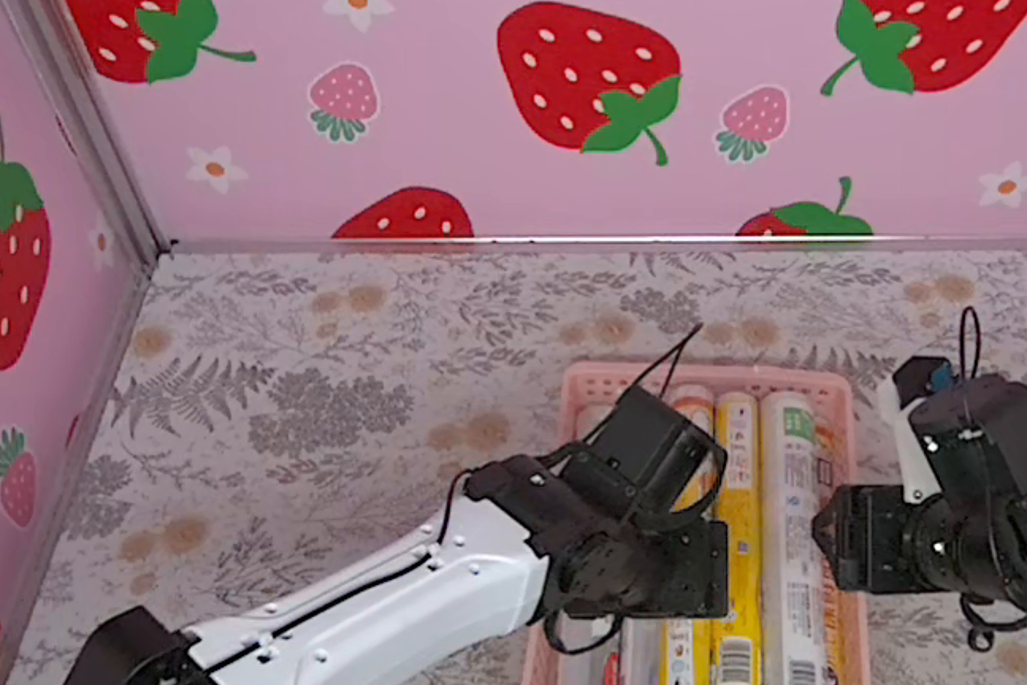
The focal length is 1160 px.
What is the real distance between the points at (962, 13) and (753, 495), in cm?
48.8
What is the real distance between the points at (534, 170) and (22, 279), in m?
0.491
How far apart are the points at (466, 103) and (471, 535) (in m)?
0.661
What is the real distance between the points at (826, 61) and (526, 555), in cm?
68.7
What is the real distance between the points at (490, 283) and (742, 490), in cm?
39.2
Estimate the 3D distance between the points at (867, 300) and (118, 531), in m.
0.751
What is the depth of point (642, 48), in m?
1.094
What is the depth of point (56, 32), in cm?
103.7
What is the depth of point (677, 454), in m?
0.690
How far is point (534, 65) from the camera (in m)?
1.109
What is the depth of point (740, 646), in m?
0.873
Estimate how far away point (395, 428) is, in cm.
108.8
